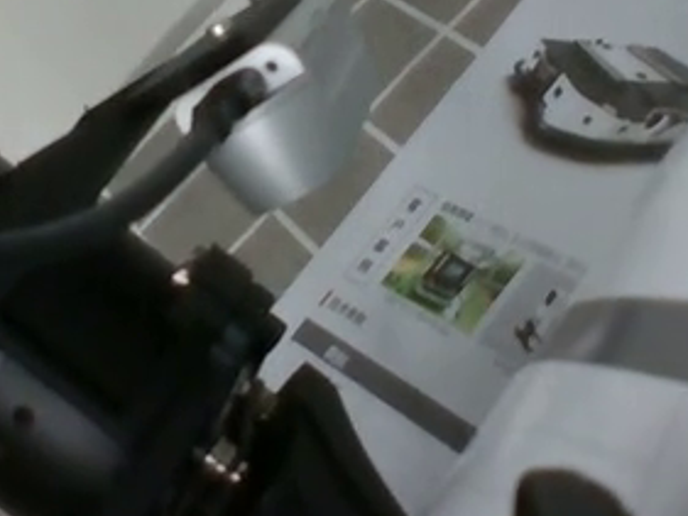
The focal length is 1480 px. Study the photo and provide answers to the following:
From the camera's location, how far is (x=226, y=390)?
0.935ft

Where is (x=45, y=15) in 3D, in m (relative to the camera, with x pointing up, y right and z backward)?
(0.107, -0.132, -0.645)

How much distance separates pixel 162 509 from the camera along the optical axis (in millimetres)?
273

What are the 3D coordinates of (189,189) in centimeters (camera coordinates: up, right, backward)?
(2.3, -5.1, -49.3)

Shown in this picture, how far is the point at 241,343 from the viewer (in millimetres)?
294

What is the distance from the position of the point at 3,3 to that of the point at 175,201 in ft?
0.768

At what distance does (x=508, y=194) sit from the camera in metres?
0.401

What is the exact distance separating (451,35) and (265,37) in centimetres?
16.1

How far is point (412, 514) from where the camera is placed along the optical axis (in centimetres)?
35.5

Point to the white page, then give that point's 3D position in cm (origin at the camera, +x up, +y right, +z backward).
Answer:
(571, 211), at (1.2, 5.7, -38.3)

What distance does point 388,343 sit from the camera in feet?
1.294

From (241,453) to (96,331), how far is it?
0.037 meters

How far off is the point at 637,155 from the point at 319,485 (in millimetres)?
142

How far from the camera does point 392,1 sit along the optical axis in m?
0.483

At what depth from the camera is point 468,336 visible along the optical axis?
1.240ft
